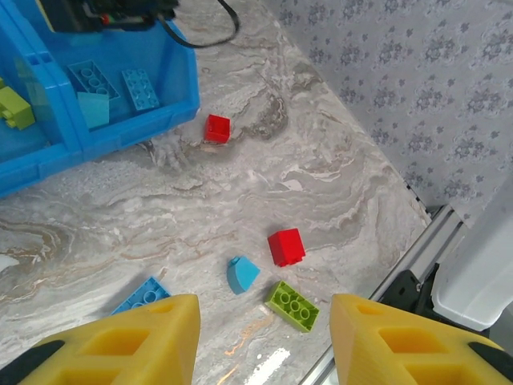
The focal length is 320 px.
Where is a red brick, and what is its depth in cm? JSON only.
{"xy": [285, 246], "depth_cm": 40.2}
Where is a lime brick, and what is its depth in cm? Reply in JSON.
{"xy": [292, 305], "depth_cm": 39.4}
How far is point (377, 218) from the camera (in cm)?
53.5
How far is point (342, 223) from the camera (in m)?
0.499
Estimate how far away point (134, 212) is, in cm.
37.1
